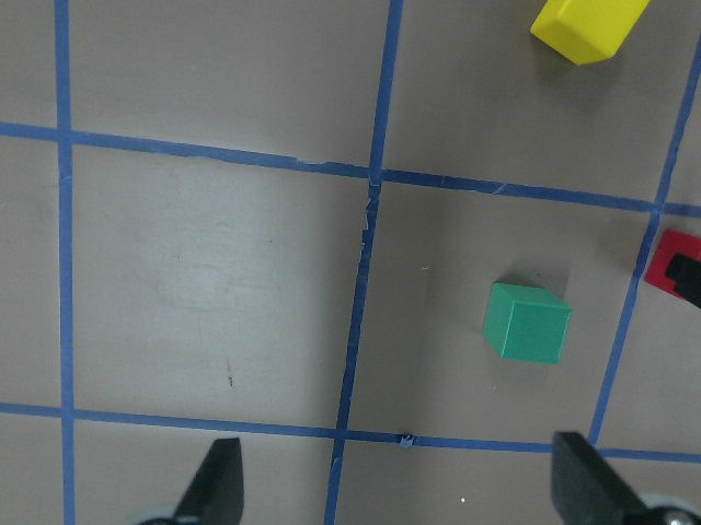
Q1. How far should you strafe to line up with the green cube at (527, 322)?
1: 121 millimetres to the right 2: 121 millimetres to the left
A1. 1

Q2. Camera distance of the green cube at (527, 322)?
1: 575 millimetres 2: 395 millimetres
A2. 2

